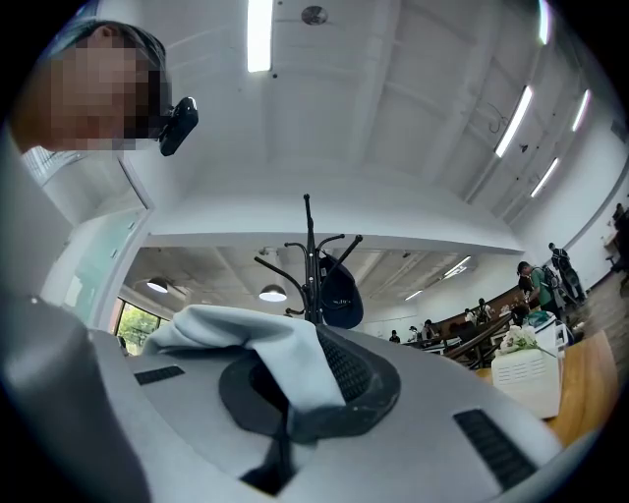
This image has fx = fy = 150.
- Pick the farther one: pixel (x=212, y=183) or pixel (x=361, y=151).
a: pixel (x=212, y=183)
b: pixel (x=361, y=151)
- b
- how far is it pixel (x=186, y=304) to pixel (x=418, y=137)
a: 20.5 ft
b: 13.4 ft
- a
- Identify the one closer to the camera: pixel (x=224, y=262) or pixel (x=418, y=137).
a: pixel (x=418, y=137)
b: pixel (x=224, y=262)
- a
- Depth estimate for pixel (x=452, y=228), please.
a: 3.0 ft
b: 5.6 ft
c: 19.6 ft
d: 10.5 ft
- b
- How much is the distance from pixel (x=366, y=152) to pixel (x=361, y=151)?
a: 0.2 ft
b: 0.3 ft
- b
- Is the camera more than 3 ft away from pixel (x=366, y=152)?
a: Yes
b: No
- a
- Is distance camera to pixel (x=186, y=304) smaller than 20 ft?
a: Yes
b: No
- a
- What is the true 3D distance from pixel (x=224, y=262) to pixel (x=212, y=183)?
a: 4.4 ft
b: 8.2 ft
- b
